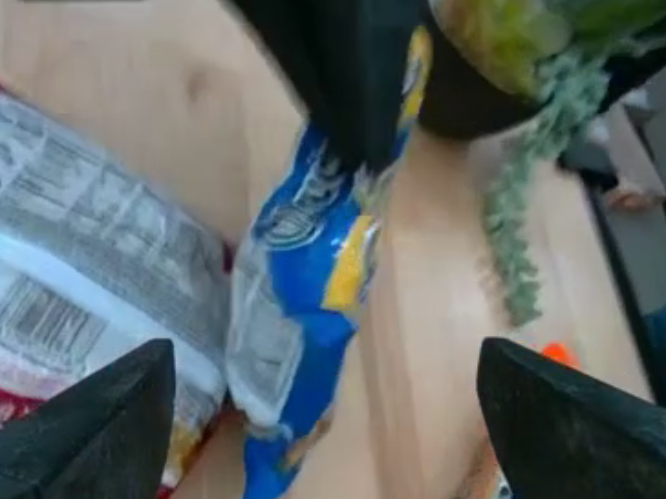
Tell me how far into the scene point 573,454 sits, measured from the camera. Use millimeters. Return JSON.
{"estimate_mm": 81}
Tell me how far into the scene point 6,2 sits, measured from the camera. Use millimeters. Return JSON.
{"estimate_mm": 246}
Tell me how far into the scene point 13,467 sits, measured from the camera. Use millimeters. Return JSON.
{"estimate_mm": 59}
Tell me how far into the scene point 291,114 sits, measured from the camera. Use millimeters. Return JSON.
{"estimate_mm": 299}
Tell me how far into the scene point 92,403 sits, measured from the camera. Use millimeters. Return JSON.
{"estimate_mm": 76}
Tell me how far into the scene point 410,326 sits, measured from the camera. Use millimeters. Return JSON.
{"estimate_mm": 274}
